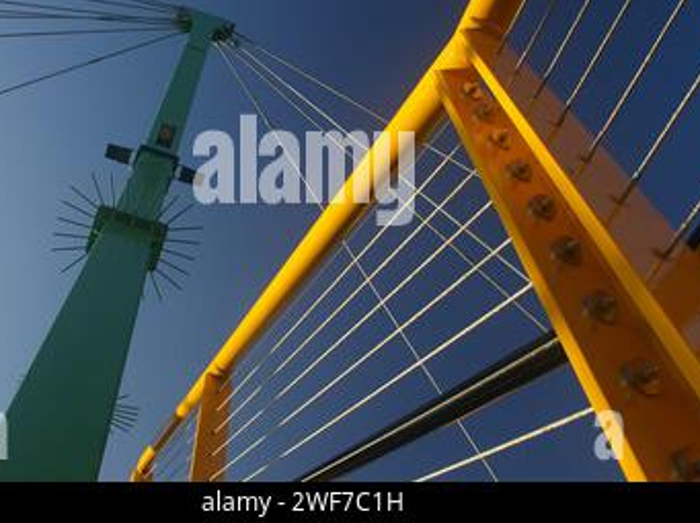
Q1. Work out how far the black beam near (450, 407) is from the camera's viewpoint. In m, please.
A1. ~1.956 metres.

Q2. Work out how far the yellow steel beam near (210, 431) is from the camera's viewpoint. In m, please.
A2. ~3.606 metres.

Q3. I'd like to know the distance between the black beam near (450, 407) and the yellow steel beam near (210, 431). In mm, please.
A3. ~2055 millimetres.

